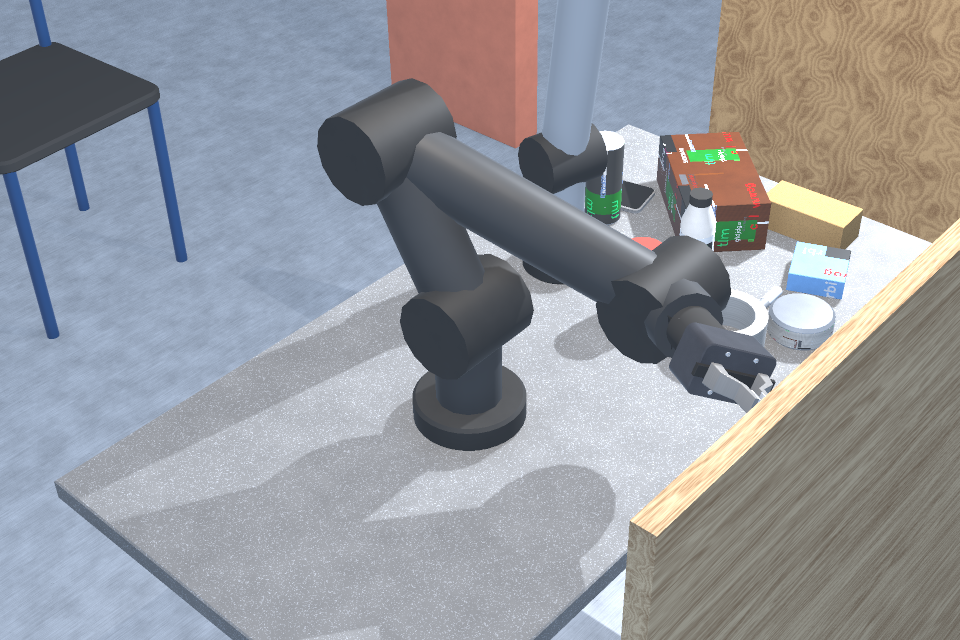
The distance from the can seen at 800,321 to the box seen at 722,176 is 0.30 m.
The distance from the spot at pixel 308,66 to the battery seen at 771,296 is 2.55 m.
The distance from the spot at pixel 279,488 to the spot at pixel 401,350 is 0.28 m.
The distance from the spot at pixel 608,107 to the spot at pixel 661,235 is 1.94 m.
The distance from the spot at pixel 8,139 to the spot at pixel 837,266 is 1.79 m.
The box seen at 722,176 appears at a camera distance of 1.89 m.
In camera coordinates, the spot at pixel 837,266 has a depth of 1.79 m.
In this image, the depth of the can seen at 800,321 is roughly 1.68 m.
